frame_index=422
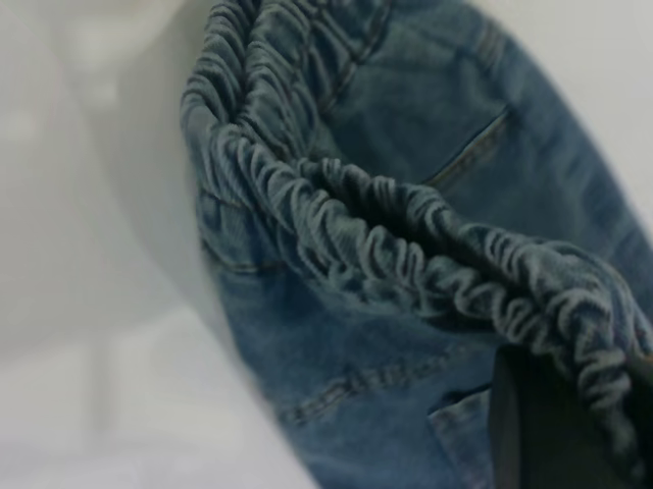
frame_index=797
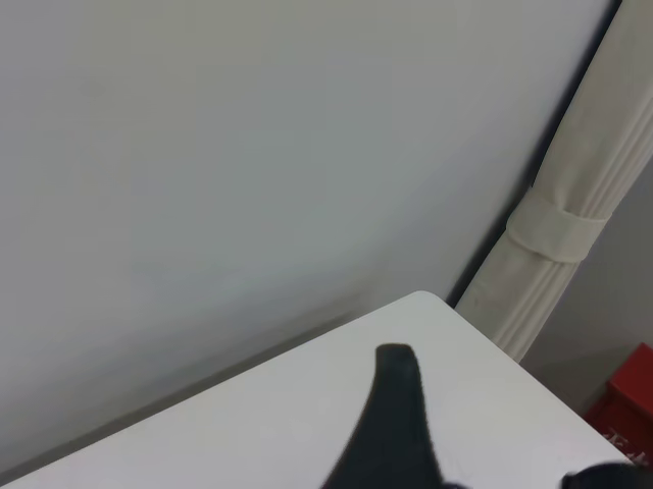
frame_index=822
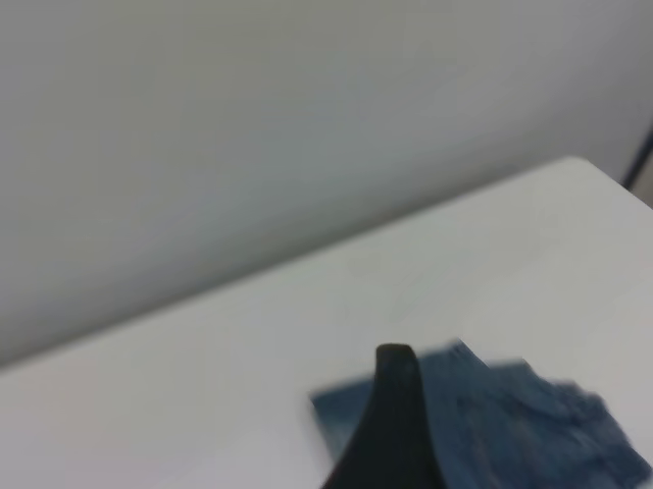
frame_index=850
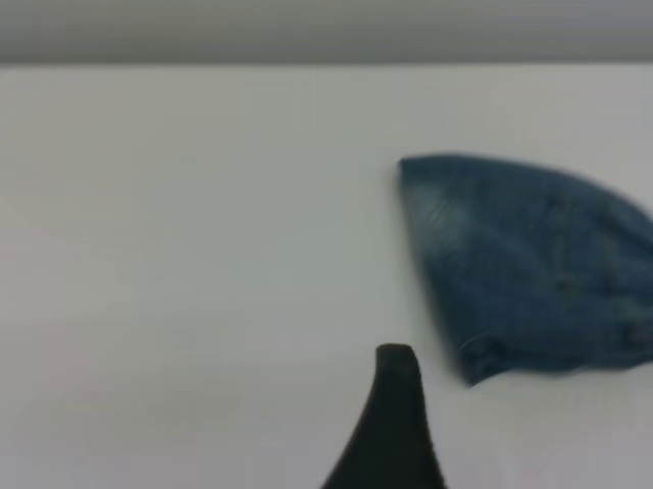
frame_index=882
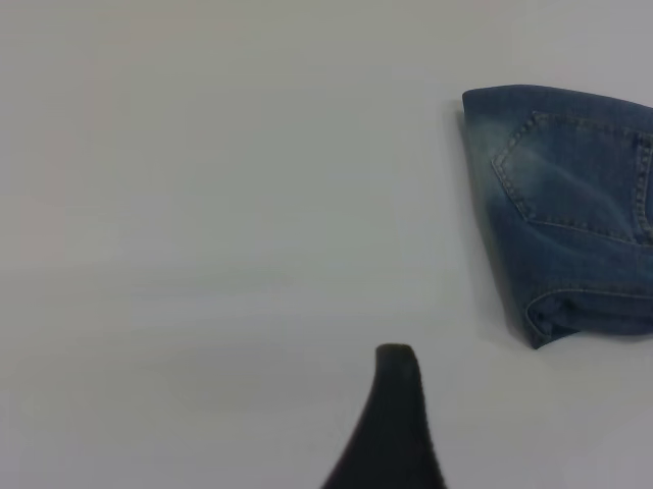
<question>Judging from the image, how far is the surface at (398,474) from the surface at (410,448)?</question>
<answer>0.3 inches</answer>
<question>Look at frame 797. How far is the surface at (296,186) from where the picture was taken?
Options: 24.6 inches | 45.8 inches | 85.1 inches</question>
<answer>24.6 inches</answer>
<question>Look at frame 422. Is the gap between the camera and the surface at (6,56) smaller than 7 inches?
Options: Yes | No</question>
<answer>No</answer>
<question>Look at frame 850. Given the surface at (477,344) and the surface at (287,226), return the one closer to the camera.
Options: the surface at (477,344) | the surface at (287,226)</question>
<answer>the surface at (477,344)</answer>
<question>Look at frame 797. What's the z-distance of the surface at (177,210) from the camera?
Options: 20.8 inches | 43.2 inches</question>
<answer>20.8 inches</answer>
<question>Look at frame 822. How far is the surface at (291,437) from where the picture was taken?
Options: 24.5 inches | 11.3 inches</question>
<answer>24.5 inches</answer>
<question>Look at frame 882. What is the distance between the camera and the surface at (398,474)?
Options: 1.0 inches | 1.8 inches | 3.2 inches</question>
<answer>3.2 inches</answer>
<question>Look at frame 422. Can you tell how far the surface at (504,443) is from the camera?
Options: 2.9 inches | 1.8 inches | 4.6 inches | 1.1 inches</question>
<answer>4.6 inches</answer>
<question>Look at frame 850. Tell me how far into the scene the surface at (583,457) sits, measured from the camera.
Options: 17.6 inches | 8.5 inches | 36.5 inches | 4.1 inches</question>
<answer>17.6 inches</answer>
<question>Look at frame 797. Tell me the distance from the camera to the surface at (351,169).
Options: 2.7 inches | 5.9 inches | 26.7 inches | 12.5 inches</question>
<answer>26.7 inches</answer>
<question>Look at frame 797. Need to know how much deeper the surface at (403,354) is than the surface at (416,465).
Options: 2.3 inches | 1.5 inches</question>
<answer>1.5 inches</answer>
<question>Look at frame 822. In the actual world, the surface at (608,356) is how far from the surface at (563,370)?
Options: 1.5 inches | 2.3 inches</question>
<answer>2.3 inches</answer>
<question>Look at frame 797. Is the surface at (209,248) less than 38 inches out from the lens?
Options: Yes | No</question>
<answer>Yes</answer>
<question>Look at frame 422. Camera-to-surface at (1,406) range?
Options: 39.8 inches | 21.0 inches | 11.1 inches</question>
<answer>11.1 inches</answer>
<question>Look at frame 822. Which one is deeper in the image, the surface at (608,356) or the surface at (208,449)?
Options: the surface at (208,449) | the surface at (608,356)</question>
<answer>the surface at (608,356)</answer>
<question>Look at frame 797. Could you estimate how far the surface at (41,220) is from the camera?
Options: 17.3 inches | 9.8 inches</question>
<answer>17.3 inches</answer>
